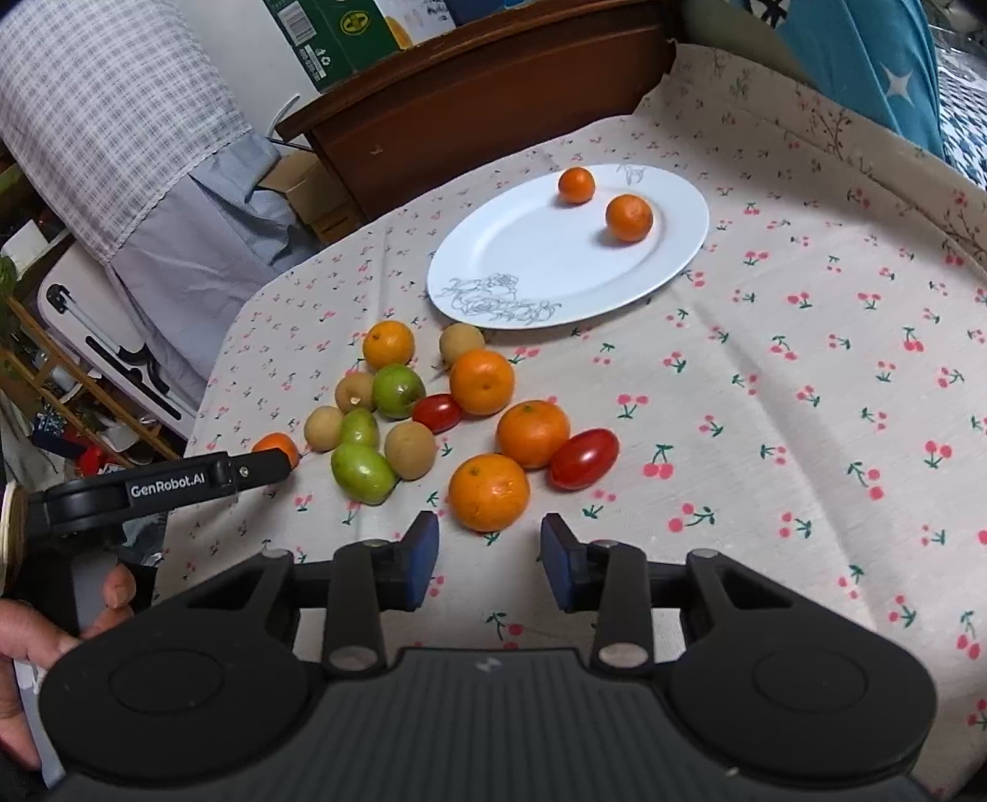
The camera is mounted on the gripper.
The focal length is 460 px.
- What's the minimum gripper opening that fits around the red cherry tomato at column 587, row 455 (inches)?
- ~0.8 in
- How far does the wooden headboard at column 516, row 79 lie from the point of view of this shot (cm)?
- ~40.6 cm
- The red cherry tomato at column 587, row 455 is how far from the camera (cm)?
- ~18.1 cm
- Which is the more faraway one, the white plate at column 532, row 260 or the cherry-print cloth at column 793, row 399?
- The white plate
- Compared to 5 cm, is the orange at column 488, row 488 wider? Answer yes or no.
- No
